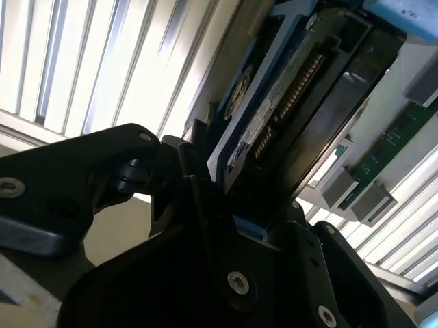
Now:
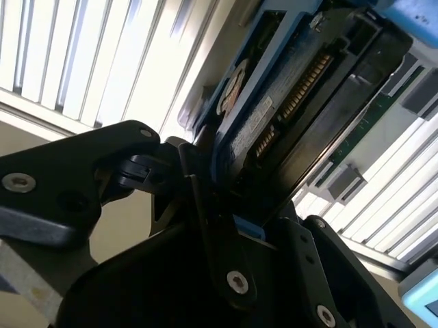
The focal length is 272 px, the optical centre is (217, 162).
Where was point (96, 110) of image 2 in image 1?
[82, 122]
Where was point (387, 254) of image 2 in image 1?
[402, 276]
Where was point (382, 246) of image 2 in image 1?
[397, 267]
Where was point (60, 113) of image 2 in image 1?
[41, 125]
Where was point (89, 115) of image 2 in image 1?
[74, 128]
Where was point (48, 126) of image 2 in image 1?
[28, 140]
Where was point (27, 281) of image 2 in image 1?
on the gripper
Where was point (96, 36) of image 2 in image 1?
[79, 40]
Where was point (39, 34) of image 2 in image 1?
[13, 38]
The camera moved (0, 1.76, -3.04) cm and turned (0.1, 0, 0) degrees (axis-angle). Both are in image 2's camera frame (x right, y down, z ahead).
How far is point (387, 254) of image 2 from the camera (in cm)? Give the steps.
Same point in image 1: (402, 276)
Lens distortion: small
With the camera's turn undone = (402, 276) rotated by (-0.1, 0, 0) degrees = (402, 277)
Disparity in y = 277 − 254 = 23 px
Pixels from centre = 277 − 162 = 115 px
Depth = (focal length × move down − pixels from centre × move ahead) ÷ disparity = (272 × 1.76 − 115 × (-3.04)) ÷ 23 = (478.72 − (-349.6)) ÷ 23 = 828.32 ÷ 23 = 36.0 cm
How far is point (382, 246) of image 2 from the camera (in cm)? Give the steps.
Same point in image 1: (397, 267)
Lens distortion: small
With the camera's turn undone = (397, 267) rotated by (-0.1, 0, 0) degrees = (397, 268)
Disparity in y = 268 − 246 = 22 px
Pixels from centre = 268 − 162 = 106 px
Depth = (focal length × move down − pixels from centre × move ahead) ÷ disparity = (272 × 1.76 − 106 × (-3.04)) ÷ 22 = (478.72 − (-322.24)) ÷ 22 = 800.96 ÷ 22 = 36.4 cm
